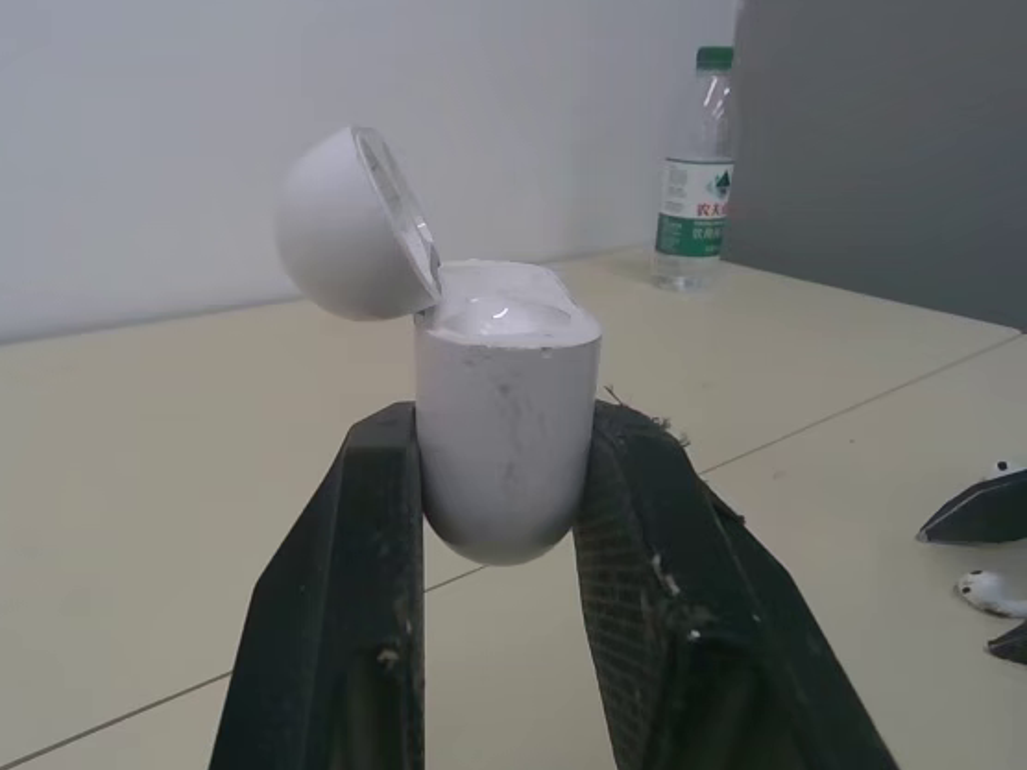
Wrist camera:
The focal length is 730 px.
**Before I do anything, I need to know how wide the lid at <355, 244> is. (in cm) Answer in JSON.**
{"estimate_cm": 1.6}

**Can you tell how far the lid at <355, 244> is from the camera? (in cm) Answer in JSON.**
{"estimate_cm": 7.4}

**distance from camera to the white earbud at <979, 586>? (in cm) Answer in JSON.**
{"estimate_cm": 26.7}

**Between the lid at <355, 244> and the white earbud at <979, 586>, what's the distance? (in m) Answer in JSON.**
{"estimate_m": 0.301}

